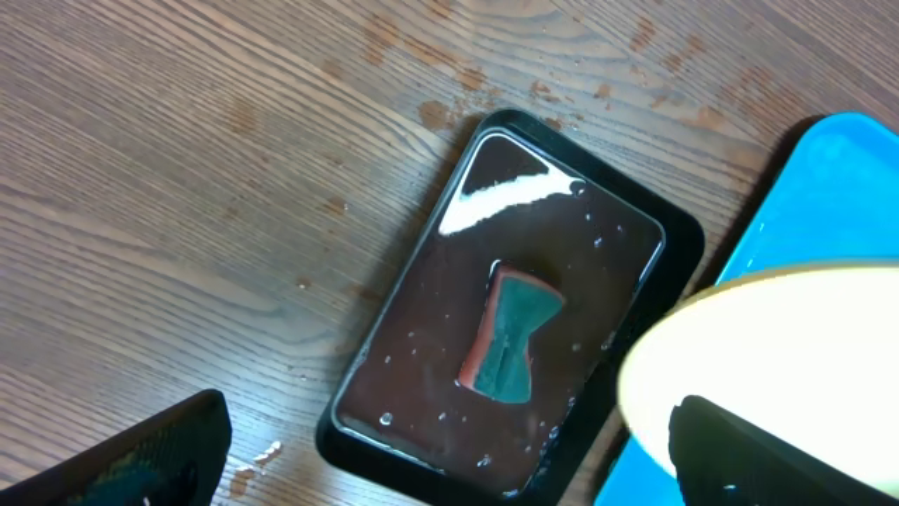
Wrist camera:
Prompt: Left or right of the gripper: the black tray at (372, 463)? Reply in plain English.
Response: For the black tray, it's left.

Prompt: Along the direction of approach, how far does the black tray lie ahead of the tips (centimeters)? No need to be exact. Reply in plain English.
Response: 17 centimetres or so.

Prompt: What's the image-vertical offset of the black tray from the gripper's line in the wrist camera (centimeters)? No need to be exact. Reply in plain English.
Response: Roughly 22 centimetres down.

